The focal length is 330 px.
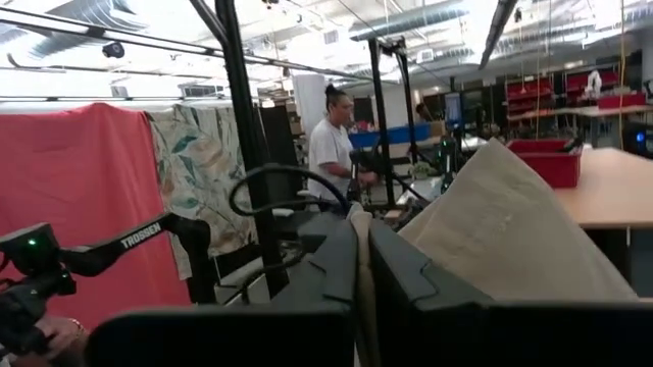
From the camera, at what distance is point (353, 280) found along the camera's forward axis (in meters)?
0.067

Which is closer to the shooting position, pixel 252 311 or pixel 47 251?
pixel 252 311

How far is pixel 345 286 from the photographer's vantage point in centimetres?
6.3

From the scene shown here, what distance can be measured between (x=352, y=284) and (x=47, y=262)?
0.670 metres

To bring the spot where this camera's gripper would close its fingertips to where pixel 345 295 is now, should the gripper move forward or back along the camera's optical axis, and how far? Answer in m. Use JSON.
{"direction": "back", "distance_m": 0.049}

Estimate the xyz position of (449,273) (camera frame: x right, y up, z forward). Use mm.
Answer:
(26, -19, 69)

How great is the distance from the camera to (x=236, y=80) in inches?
28.59

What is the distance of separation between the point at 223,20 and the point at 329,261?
768 millimetres

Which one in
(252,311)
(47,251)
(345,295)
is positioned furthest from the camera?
(47,251)

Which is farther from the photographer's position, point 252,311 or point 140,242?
point 140,242

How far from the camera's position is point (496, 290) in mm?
135

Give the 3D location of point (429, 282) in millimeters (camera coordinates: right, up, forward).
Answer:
(20, -19, 65)

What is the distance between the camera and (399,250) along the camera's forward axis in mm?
81

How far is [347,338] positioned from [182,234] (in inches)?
34.27

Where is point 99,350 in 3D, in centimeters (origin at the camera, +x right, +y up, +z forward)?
(-2.4, -1.8, 3.5)

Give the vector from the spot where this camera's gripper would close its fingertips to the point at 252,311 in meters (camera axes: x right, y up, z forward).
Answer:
(-0.018, 0.005, -0.075)

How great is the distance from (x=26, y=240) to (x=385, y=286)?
2.153 ft

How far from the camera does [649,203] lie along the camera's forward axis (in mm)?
1532

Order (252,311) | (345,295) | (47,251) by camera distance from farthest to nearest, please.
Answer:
(47,251) > (345,295) > (252,311)

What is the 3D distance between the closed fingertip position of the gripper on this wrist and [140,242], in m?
0.708

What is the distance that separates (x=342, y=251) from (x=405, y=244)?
0.057 ft

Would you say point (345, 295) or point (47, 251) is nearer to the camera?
point (345, 295)

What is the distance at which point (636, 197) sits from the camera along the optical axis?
1.633 metres

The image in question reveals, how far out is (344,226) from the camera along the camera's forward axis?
0.098m

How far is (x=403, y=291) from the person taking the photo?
6.6cm

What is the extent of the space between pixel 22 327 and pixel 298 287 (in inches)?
22.97
